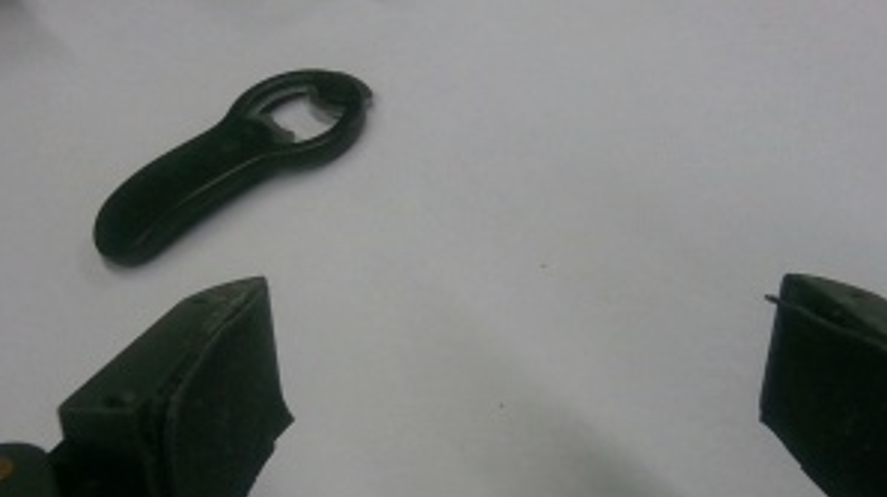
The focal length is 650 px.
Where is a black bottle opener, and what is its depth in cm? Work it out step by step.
Pixel: (245, 150)
Endpoints: (95, 231), (364, 84)
Size in the image = √((364 − 95)² + (231 − 84)²) = 307 px
Actual size ≈ 9.8 cm
Depth = focal length × actual size / size in the image = 650 × 9.8 / 307 = 20.7 cm
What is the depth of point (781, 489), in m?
0.135
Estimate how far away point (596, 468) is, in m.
0.143
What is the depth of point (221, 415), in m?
0.080
